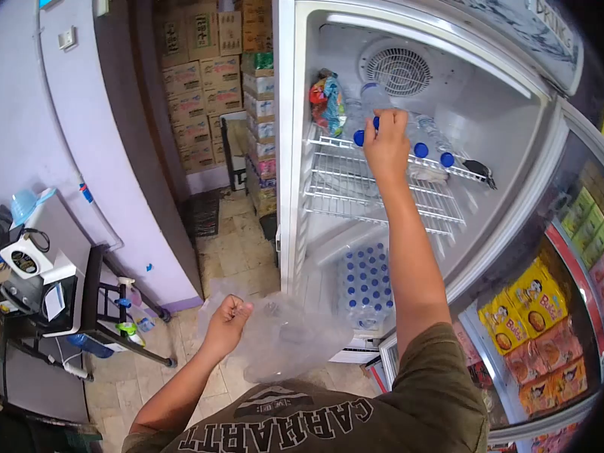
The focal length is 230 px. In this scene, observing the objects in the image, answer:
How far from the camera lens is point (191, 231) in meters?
1.768

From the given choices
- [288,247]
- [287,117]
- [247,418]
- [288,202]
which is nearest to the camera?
[247,418]

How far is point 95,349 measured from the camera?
92.3 centimetres

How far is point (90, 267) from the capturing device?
69.1 centimetres

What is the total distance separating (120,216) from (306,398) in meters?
0.916

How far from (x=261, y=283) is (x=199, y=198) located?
127.6 cm

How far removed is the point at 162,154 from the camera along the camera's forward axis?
60.86 inches

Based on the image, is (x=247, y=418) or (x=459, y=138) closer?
(x=247, y=418)

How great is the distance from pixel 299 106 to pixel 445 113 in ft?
1.515

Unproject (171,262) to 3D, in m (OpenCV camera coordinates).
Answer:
(-0.645, 0.182, 1.020)

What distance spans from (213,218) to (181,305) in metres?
0.937

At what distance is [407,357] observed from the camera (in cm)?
24.2

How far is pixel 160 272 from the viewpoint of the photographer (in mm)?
1036

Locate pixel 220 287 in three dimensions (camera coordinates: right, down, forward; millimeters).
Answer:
(-196, 147, 525)

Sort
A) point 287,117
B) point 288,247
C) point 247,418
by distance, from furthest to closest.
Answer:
point 288,247 → point 287,117 → point 247,418

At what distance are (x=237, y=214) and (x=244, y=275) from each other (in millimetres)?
677

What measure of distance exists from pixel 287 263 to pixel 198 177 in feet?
6.326

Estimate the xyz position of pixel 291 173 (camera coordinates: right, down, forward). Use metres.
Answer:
(-0.019, -0.101, 0.436)

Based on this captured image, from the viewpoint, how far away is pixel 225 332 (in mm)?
337

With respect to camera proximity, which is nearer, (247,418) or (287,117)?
(247,418)

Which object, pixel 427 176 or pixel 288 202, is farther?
pixel 427 176

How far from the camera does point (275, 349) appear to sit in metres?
0.527

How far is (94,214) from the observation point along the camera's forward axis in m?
0.644
